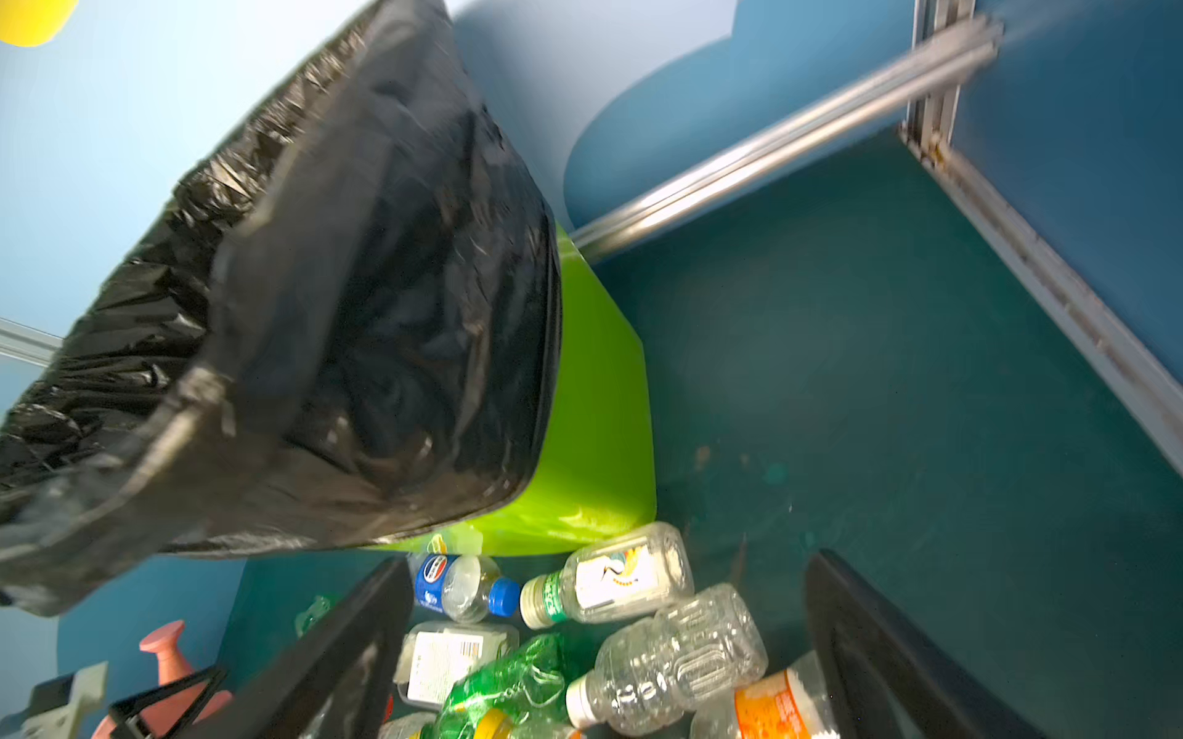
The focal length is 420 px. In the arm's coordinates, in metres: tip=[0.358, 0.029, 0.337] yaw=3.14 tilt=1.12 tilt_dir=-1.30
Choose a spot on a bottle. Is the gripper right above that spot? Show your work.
Bottle: pixel (626, 576)
Spot straight below the gripper: (782, 612)
Gap right in the image ≈ -0.107 m
Gap up in the image ≈ 0.025 m
Image right, in the arm's axes = (cos(yaw), sin(yaw)) = (cos(3.14), sin(3.14)) = (-1.000, 0.002)
Image up, in the arm's axes = (-sin(yaw), cos(yaw)) = (-0.002, -1.000)
Move = gap right × image right + gap up × image up = -0.107 × (-1.000, 0.002) + 0.025 × (-0.002, -1.000) = (0.107, -0.025) m
Goal = tip + move = (0.358, 0.029) + (0.107, -0.025) = (0.465, 0.004) m
Distance to move = √(0.107² + (-0.025)²) = 0.110 m
Lined up (within 0.02 m)? 0.110 ≥ 0.02, so no
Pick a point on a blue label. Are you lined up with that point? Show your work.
Blue label: pixel (429, 581)
Spot straight below the gripper: (782, 612)
Gap right in the image ≈ -0.338 m
Gap up in the image ≈ 0.033 m
Image right, in the arm's axes = (cos(yaw), sin(yaw)) = (cos(3.14), sin(3.14)) = (-1.000, 0.002)
Image up, in the arm's axes = (-sin(yaw), cos(yaw)) = (-0.002, -1.000)
Move = gap right × image right + gap up × image up = -0.338 × (-1.000, 0.002) + 0.033 × (-0.002, -1.000) = (0.338, -0.034) m
Goal = tip + move = (0.358, 0.029) + (0.338, -0.034) = (0.696, -0.005) m
Distance to move = √(0.338² + (-0.034)²) = 0.340 m
Lined up (within 0.02 m)? 0.340 ≥ 0.02, so no
